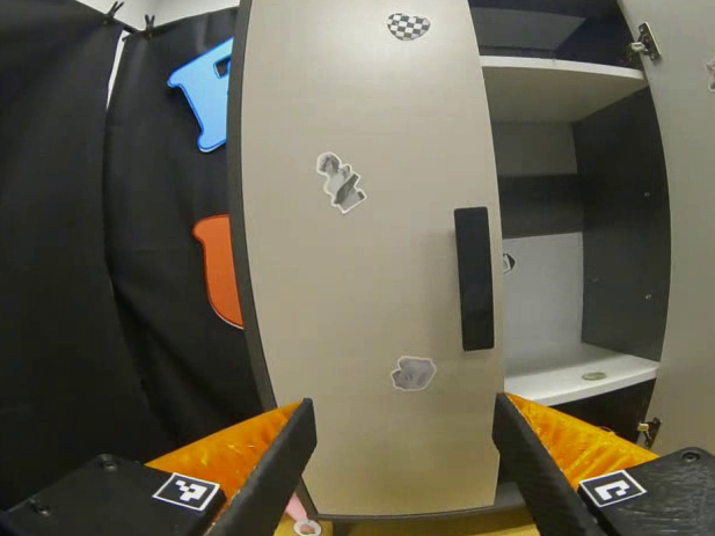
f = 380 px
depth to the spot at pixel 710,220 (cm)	25.1
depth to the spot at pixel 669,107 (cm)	27.3
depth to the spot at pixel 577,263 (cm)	60.8
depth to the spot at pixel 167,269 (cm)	86.9
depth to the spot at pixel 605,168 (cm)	47.4
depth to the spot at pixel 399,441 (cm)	37.9
